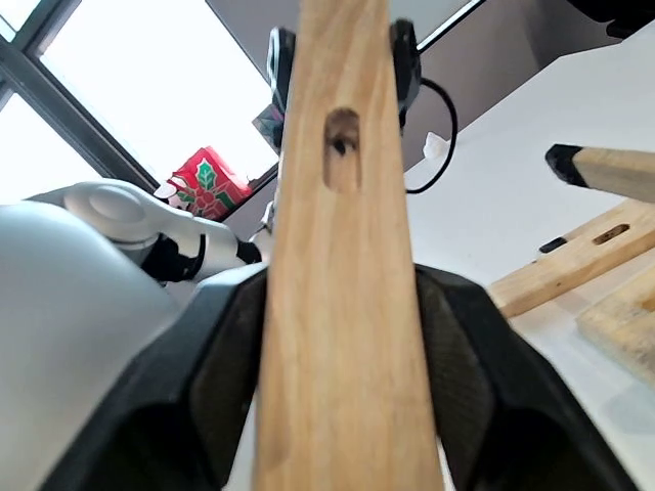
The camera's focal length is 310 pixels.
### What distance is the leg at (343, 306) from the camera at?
8.0 centimetres

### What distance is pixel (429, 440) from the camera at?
6.8 centimetres

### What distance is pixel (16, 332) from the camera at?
17.5 centimetres

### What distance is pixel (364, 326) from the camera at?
7.8 centimetres

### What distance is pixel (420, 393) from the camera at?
7.2 centimetres

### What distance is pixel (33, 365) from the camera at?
17.3 centimetres

